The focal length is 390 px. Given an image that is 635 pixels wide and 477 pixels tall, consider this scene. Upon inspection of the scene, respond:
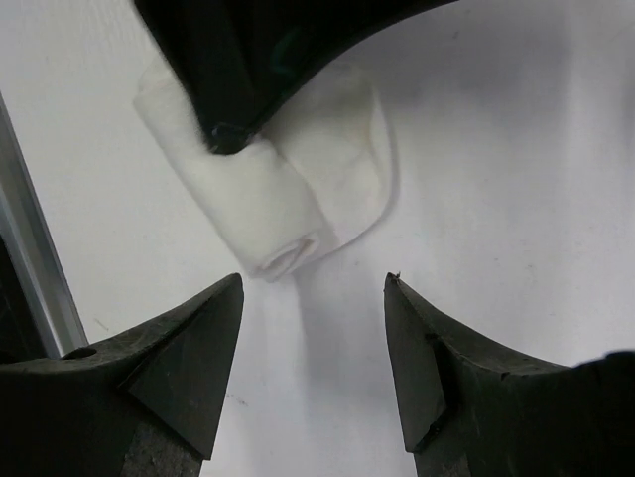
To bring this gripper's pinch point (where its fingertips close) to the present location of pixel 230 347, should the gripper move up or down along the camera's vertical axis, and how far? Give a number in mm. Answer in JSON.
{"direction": "down", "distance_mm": 19}

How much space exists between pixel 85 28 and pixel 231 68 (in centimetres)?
10.1

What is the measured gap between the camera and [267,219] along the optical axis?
166 mm

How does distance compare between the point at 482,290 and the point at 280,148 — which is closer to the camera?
the point at 280,148

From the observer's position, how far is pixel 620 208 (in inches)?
7.33

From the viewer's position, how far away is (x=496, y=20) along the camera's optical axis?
0.168 m

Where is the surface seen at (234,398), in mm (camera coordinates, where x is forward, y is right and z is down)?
(232, -54, 97)

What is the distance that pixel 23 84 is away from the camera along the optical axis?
188 millimetres

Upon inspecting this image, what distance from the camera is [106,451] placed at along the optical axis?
6.4 centimetres

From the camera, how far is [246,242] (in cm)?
16.5

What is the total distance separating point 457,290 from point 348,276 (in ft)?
0.189

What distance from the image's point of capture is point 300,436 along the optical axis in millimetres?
236

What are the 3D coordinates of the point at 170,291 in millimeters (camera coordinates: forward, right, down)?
(215, -86, 30)

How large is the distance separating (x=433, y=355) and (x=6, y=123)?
0.758 feet

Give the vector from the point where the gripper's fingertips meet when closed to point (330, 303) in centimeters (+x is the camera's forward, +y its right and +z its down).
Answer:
(6.1, 0.8, 1.8)

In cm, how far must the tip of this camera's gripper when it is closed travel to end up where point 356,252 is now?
5.7

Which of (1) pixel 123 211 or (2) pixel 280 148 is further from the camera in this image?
(1) pixel 123 211

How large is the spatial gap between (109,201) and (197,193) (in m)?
0.068

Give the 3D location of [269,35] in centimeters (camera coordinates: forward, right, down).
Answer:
(12.2, -1.8, -6.3)

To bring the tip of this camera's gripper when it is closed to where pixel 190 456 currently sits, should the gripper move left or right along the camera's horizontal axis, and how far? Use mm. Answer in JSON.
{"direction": "left", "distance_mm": 28}

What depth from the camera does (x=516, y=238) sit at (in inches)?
7.63

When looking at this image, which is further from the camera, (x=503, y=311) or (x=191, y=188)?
(x=503, y=311)

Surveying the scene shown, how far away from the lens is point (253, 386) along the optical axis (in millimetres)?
228

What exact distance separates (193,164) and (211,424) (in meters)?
0.102

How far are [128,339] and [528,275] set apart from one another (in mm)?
186
